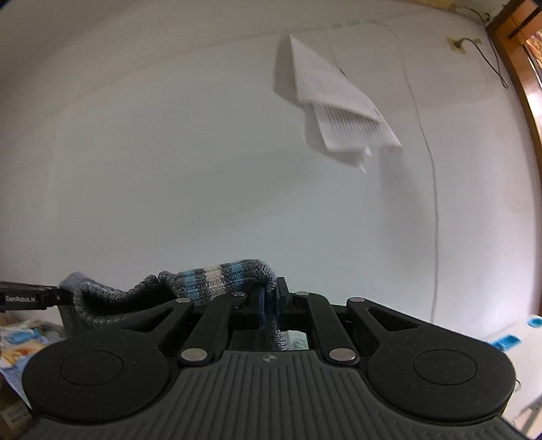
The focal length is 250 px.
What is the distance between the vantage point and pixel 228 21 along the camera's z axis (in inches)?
30.06

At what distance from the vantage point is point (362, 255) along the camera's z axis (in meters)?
0.734

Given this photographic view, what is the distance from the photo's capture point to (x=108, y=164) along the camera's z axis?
2.736 feet

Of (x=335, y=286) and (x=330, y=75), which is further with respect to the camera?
(x=335, y=286)

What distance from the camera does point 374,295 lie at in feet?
2.384

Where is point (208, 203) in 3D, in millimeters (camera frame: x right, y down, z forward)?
(-199, -56, 786)

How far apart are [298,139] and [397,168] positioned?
0.330 m

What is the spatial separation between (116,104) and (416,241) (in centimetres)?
126.8

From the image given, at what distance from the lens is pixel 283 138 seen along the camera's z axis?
0.768 meters

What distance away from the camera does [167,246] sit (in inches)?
31.38

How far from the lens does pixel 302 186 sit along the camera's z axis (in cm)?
75.7

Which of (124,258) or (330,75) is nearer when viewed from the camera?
(330,75)

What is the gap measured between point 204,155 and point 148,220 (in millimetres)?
298

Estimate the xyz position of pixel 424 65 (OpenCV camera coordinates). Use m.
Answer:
(0.612, -0.625, 0.727)

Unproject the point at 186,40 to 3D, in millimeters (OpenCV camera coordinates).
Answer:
(-337, -719, 773)

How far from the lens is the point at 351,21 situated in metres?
0.767

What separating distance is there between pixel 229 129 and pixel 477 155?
3.020 ft

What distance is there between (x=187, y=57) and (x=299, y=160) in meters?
0.633

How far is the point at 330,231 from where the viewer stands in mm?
746

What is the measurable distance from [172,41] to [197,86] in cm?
26.5
